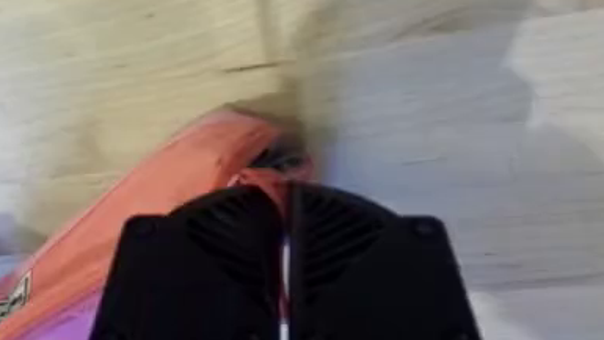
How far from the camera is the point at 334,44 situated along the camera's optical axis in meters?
0.28

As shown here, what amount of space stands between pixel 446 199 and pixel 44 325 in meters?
0.20

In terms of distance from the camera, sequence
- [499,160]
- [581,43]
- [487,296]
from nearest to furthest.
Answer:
[581,43]
[499,160]
[487,296]

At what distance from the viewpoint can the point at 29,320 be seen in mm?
250

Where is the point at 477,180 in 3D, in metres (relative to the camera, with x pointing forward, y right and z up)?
(0.291, 0.087, -0.005)

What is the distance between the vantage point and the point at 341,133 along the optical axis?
0.29 meters

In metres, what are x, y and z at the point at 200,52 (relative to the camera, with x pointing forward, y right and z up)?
(0.291, -0.053, 0.061)

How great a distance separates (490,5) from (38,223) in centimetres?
27.8

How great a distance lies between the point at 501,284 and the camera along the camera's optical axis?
30.7 cm

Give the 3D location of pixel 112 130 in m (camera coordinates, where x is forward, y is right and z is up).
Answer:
(0.313, -0.105, 0.022)

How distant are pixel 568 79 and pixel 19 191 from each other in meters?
0.30

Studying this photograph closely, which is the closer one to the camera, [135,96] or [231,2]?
[231,2]

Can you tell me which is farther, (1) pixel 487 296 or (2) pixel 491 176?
(1) pixel 487 296

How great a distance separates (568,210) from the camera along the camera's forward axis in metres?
0.29

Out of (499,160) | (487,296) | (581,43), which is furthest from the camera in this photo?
(487,296)

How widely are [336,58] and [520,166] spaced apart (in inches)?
4.09

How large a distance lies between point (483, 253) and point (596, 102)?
9.1 cm

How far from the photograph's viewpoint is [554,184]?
0.28 metres

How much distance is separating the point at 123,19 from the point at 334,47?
11.1 cm

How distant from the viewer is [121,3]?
28.9 centimetres

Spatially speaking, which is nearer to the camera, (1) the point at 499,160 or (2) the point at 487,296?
(1) the point at 499,160

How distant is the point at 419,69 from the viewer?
0.908 feet

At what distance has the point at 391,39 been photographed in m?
0.27
